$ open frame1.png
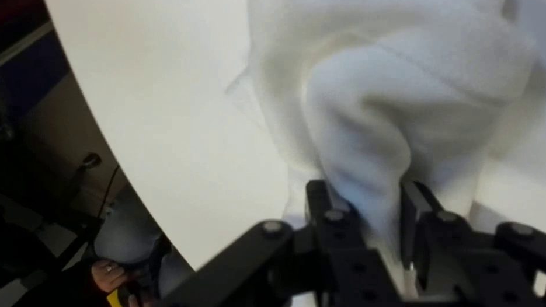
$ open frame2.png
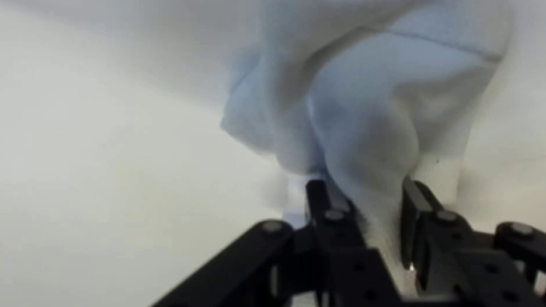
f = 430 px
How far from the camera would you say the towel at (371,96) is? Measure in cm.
Approximately 15.0 centimetres
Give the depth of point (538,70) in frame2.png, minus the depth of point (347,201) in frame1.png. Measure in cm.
3.1 centimetres
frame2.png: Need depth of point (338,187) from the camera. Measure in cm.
Approximately 15.3 centimetres
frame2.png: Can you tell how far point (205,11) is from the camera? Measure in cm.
Approximately 14.4 centimetres
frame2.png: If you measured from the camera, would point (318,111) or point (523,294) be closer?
Point (523,294)
